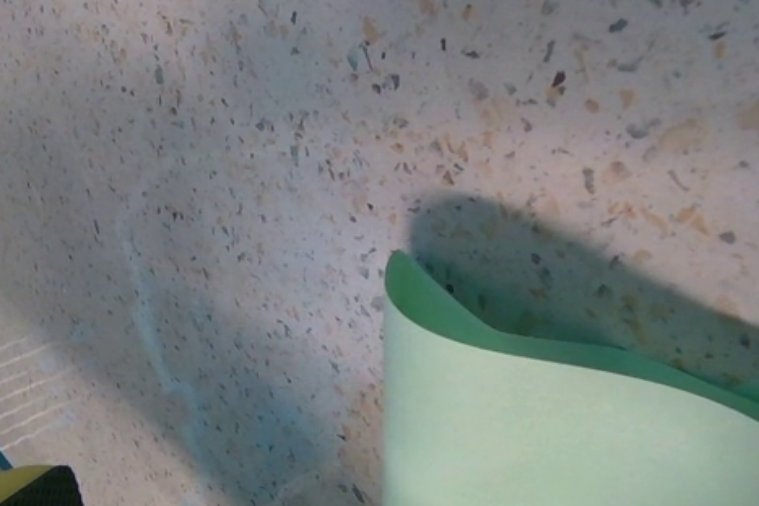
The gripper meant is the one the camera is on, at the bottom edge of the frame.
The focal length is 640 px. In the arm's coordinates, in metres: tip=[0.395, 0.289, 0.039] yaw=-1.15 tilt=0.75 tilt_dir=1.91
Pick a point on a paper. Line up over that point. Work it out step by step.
Paper: pixel (582, 493)
Going straight down, the gripper lands at: (478, 424)
Error right in the picture ≈ 0.018 m
Error up in the picture ≈ -0.006 m
Picture right, in the arm's axes = (cos(yaw), sin(yaw)) = (cos(-1.15), sin(-1.15)) = (0.408, -0.913)
Picture up, in the arm's axes = (-sin(yaw), cos(yaw)) = (0.913, 0.408)
Move = error right × picture right + error up × picture up = 0.018 × (0.408, -0.913) + (-0.006) × (0.913, 0.408) = (0.002, -0.019) m
New position = tip + move = (0.395, 0.289) + (0.002, -0.019) = (0.397, 0.270) m
Length of the move = √(0.002² + (-0.019)²) = 0.019 m
Lined up already (within 0.02 m)? 0.019 < 0.02, so yes
